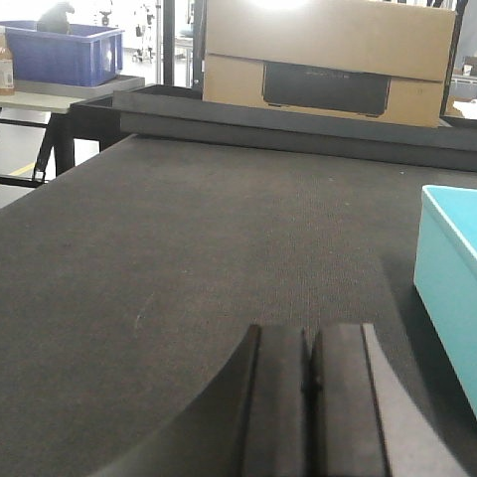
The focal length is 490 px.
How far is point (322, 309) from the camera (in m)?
0.43
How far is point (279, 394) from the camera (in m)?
0.08
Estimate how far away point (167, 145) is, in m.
0.91
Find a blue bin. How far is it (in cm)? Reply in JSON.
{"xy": [85, 57], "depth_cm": 144.1}
